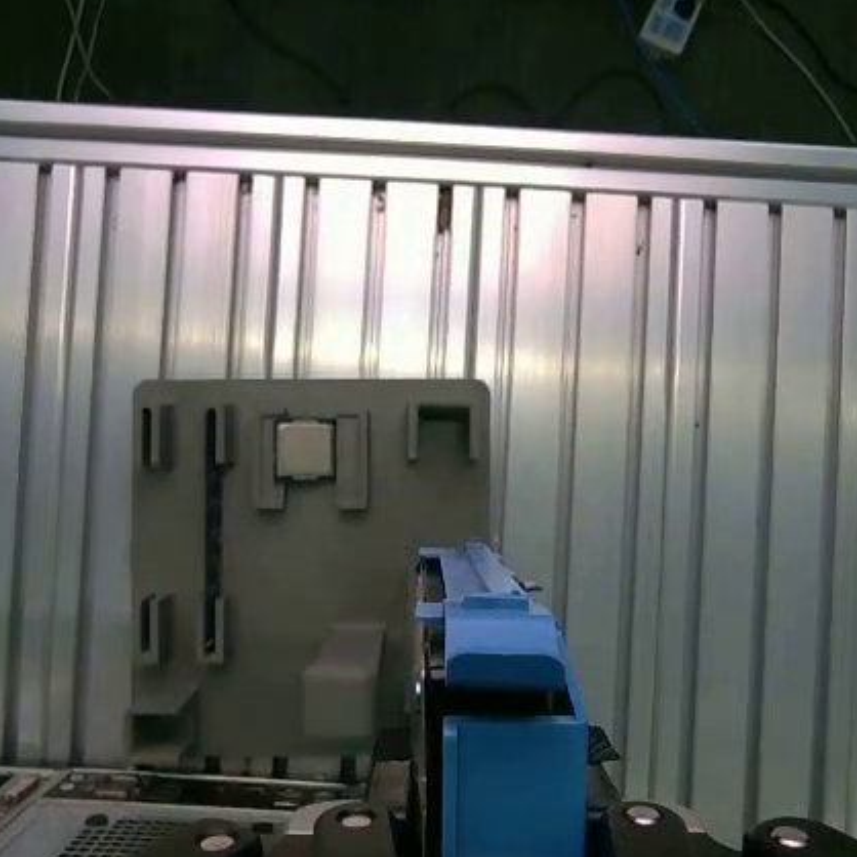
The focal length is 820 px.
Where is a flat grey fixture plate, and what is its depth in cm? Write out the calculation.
Pixel: (316, 544)
Endpoints: (308, 769), (313, 379)
Span in the image = sqrt((313 - 308)^2 + (769 - 379)^2) = 390 px
Physical span ≈ 22.8 cm
Depth = focal length * physical span / span in the image = 820 * 22.8 / 390 = 47.9 cm
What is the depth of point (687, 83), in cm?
134.7
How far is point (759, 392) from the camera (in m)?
0.489
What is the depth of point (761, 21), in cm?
135.2
